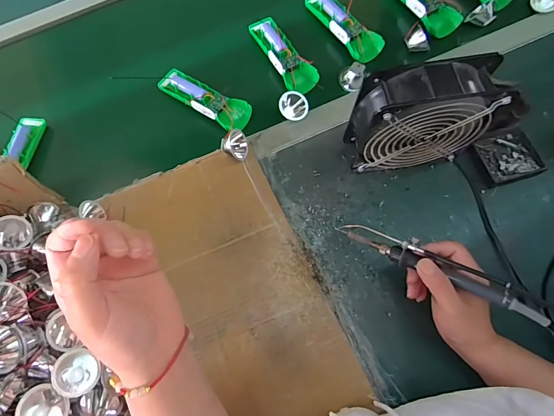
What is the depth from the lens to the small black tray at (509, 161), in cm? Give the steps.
Edge pixels: (477, 171), (536, 151)
Real span across the view: about 8.2 cm
Apparent span = sqrt((536 - 477)^2 + (171 - 151)^2) = 62 px
Focal length: about 350 px
Distance from the camera = focal length * real span / apparent span = 350 * 8.2 / 62 = 46.3 cm
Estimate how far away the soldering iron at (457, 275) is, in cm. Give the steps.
Edge pixels: (336, 227), (551, 320)
Real span across the view: about 24.3 cm
Apparent span = sqrt((551 - 336)^2 + (320 - 227)^2) = 234 px
Distance from the camera = focal length * real span / apparent span = 350 * 24.3 / 234 = 36.3 cm
